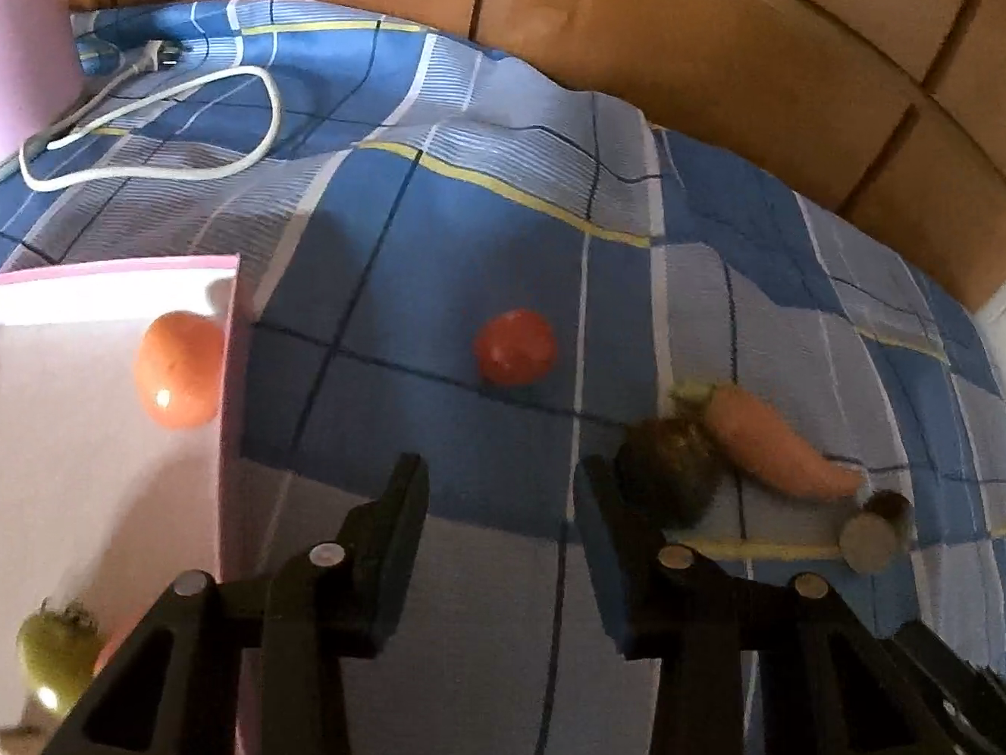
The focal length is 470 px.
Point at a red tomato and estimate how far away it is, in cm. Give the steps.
Location: (515, 347)
Edge pixels: (475, 360), (556, 337)
Apparent size = √((556 - 475)² + (360 - 337)²) = 84 px
Real size ≈ 3.1 cm
Depth = focal length · real size / apparent size = 470 · 3.1 / 84 = 17.3 cm
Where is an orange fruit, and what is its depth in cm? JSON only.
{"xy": [177, 369], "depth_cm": 11.3}
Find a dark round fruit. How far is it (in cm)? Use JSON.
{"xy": [666, 472], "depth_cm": 14.6}
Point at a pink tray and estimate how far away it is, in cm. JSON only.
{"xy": [230, 347], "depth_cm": 12.4}
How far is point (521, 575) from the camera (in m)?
0.134
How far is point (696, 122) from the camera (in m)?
0.333
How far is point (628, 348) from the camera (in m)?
0.200
